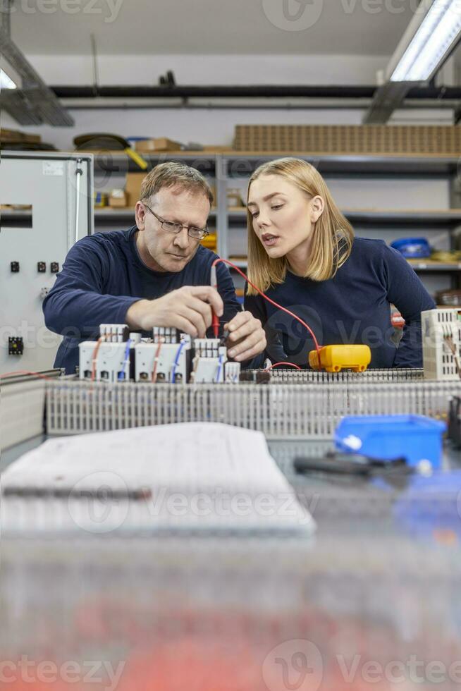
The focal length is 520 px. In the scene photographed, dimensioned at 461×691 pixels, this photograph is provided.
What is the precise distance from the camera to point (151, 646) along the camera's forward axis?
1.30ft

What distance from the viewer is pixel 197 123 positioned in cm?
457

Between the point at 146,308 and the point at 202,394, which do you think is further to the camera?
the point at 146,308

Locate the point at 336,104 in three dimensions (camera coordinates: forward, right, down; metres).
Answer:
(4.59, 0.93, -2.11)

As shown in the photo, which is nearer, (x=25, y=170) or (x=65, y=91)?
(x=25, y=170)

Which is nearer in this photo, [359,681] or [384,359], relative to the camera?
[359,681]

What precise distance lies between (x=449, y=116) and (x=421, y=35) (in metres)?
1.82

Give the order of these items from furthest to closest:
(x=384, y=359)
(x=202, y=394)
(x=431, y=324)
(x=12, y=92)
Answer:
(x=12, y=92), (x=384, y=359), (x=431, y=324), (x=202, y=394)

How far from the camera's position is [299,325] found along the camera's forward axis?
164 cm

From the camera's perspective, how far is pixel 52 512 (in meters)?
0.45

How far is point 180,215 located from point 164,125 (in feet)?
11.0

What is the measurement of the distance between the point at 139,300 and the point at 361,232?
3695 millimetres

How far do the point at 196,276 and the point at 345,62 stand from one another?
3690 mm

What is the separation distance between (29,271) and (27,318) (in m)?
0.29

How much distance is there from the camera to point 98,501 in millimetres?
448

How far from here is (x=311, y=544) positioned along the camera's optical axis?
42 centimetres

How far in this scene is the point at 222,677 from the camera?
401mm

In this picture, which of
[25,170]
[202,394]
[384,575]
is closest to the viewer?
[384,575]

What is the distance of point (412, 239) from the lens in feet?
13.0

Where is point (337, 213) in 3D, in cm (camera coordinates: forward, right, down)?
(181, 37, -45)

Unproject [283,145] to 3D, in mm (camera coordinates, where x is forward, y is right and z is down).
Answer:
(3953, 396, -1505)

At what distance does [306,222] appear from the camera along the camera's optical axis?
1687mm

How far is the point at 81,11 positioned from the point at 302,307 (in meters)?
3.34
